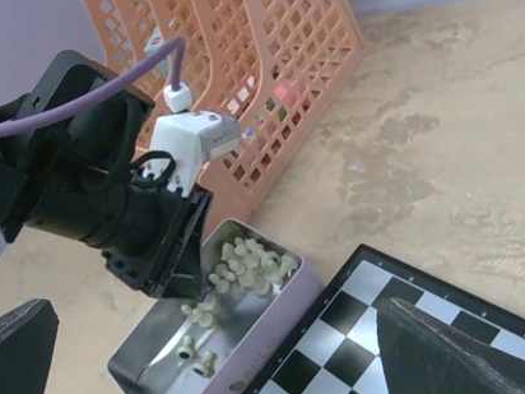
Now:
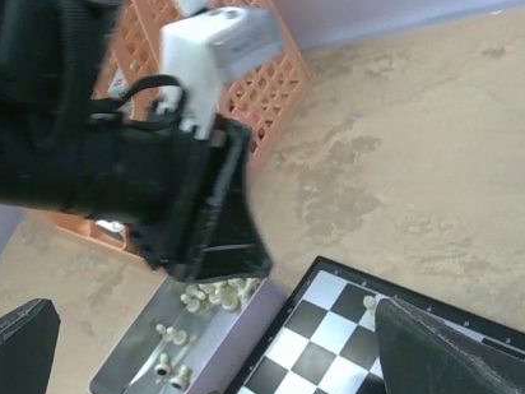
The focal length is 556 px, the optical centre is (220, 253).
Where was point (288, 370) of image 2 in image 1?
[321, 367]
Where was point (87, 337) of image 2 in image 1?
[109, 310]
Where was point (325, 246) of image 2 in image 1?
[369, 233]
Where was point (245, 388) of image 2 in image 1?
[272, 382]
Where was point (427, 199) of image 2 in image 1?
[488, 189]
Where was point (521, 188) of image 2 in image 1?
out of view
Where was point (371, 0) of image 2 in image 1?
out of view
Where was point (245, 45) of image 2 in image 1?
moved
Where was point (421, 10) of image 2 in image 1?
out of view
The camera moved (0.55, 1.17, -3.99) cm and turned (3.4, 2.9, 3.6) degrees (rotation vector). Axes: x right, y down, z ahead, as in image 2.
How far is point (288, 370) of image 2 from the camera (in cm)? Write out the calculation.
Match in image 1: (321, 367)
Lens distortion: small
Corrected for the turn = (321, 367) rotated by (-3.4, -2.9, -3.6) degrees = (301, 395)
Parallax in y = 395 - 370 = 25 px
Pixels from centre = 395 - 253 = 142 px
Depth = (focal length · move down - pixels from centre · move ahead) / parallax = (556 · 1.17 - 142 · (-3.99)) / 25 = (650.52 - (-566.58)) / 25 = 1217.1 / 25 = 48.7 cm
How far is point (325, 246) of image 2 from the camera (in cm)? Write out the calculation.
Match in image 1: (369, 233)
Lens distortion: small
Corrected for the turn = (369, 233) rotated by (-3.4, -2.9, -3.6) degrees = (339, 258)
Parallax in x = 339 - 325 = 14 px
Pixels from centre = 339 - 220 = 119 px
Depth = (focal length · move right - pixels from centre · move ahead) / parallax = (556 · 0.55 - 119 · (-3.99)) / 14 = (305.8 - (-474.81)) / 14 = 780.61 / 14 = 55.8 cm
